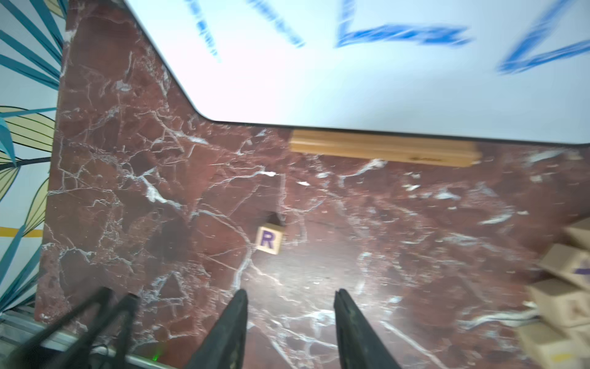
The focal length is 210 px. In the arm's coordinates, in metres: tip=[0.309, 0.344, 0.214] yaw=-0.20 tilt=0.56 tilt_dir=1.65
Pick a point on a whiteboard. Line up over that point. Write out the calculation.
Whiteboard: pixel (466, 68)
Where the gripper would land: (315, 231)
Offset right in the picture ~ 0.120 m
Offset up in the picture ~ 0.136 m
Picture right, in the arm's axes = (cos(yaw), sin(yaw)) = (cos(-0.20), sin(-0.20)) = (0.980, -0.199)
Picture up, in the arm's axes = (-sin(yaw), cos(yaw)) = (0.199, 0.980)
Move = offset right * picture right + offset up * picture up = 0.120 * (0.980, -0.199) + 0.136 * (0.199, 0.980) = (0.145, 0.109) m
New position = tip + move = (0.309, 0.344) + (0.145, 0.109) = (0.454, 0.453) m
Length of the move = sqrt(0.145**2 + 0.109**2) = 0.181 m
Lined up before the move (within 0.02 m)? 0.181 >= 0.02, so no
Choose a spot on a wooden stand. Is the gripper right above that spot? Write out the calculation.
Wooden stand: pixel (449, 152)
Where the gripper would land: (315, 231)
Offset right in the picture ~ 0.138 m
Offset up in the picture ~ 0.087 m
Picture right, in the arm's axes = (cos(yaw), sin(yaw)) = (cos(-0.20), sin(-0.20)) = (0.980, -0.199)
Picture up, in the arm's axes = (-sin(yaw), cos(yaw)) = (0.199, 0.980)
Move = offset right * picture right + offset up * picture up = 0.138 * (0.980, -0.199) + 0.087 * (0.199, 0.980) = (0.153, 0.058) m
New position = tip + move = (0.309, 0.344) + (0.153, 0.058) = (0.462, 0.402) m
Length of the move = sqrt(0.153**2 + 0.058**2) = 0.164 m
Lined up (within 0.02 m)? 0.164 >= 0.02, so no
